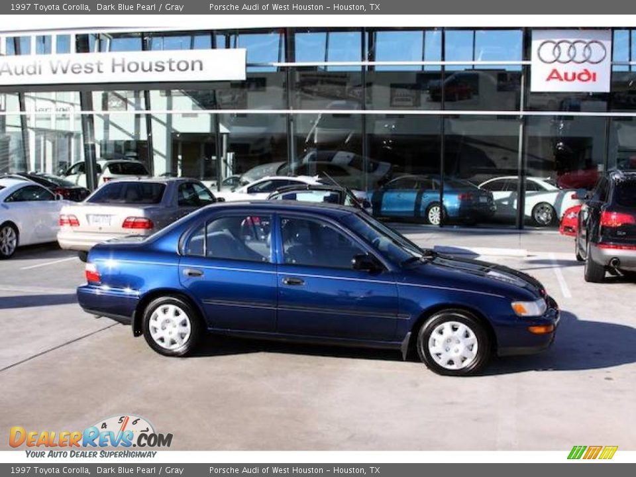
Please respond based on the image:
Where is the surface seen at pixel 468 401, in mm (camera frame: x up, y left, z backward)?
(-1269, -1171, -5660)

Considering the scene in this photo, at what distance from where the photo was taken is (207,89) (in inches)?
769

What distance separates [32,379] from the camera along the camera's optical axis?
6.11 metres

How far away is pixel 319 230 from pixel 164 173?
48.6ft

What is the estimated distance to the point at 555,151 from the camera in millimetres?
18047

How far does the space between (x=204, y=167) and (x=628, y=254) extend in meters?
12.8

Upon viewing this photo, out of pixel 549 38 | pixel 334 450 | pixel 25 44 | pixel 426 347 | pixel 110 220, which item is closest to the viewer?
pixel 334 450

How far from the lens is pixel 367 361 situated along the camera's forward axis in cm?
667

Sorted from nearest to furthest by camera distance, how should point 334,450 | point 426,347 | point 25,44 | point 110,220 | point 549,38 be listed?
point 334,450 → point 426,347 → point 110,220 → point 549,38 → point 25,44

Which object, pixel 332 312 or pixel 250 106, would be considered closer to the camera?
pixel 332 312

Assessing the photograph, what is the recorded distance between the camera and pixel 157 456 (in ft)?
15.3

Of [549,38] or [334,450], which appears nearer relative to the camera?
[334,450]

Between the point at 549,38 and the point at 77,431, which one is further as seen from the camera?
the point at 549,38

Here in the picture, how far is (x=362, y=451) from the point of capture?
4.71 metres

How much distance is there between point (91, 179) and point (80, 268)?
10090 millimetres

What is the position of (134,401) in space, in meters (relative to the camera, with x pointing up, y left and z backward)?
(-1.26, 1.41, -5.57)

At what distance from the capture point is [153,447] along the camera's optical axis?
15.8ft

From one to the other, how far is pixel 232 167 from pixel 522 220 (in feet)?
25.6

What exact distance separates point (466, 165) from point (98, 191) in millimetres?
9970

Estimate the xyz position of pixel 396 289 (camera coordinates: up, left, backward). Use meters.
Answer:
(-0.44, -0.67, -6.21)

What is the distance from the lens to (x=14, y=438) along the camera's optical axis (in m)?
4.87

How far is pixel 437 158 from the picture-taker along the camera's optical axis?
1855 cm

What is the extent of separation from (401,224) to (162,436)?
47.3ft
